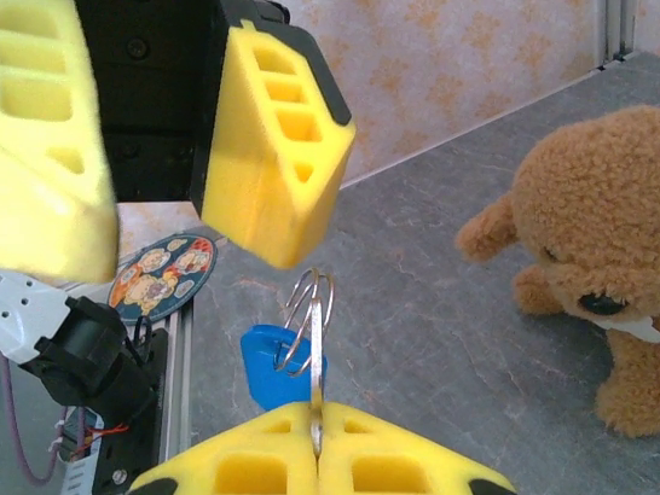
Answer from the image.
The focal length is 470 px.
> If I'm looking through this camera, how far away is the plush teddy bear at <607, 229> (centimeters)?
approximately 24.3 centimeters
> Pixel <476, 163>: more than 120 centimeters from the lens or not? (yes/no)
no
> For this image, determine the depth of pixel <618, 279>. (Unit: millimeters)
approximately 242 millimeters
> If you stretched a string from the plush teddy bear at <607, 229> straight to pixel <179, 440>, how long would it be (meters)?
approximately 0.427 meters
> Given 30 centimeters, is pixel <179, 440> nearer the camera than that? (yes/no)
no
